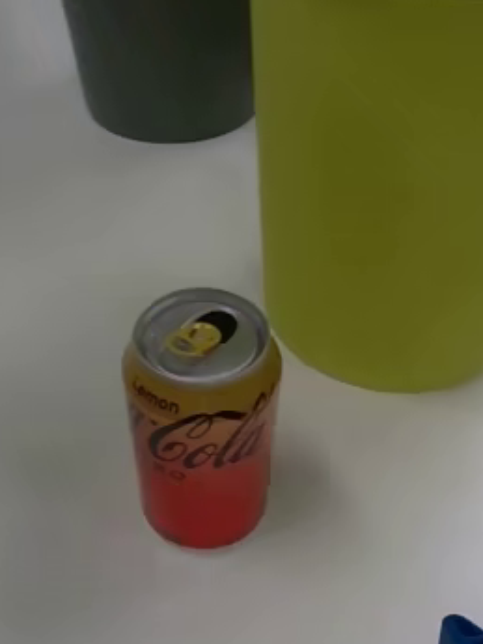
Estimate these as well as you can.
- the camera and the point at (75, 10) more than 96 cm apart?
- No
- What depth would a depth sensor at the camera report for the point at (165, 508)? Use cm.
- 33.4 cm
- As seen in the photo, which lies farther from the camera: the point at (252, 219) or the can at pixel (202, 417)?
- The point at (252, 219)
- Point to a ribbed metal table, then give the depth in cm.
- Can't see any ribbed metal table
